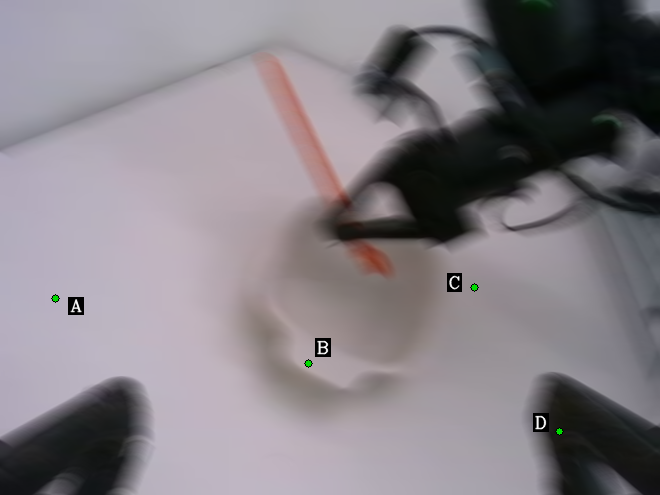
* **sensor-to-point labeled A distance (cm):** 28.7
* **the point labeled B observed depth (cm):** 26.2
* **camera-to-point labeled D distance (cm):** 8.5
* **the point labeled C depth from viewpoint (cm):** 44.9
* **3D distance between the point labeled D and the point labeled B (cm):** 19.1
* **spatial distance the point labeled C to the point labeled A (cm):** 38.8
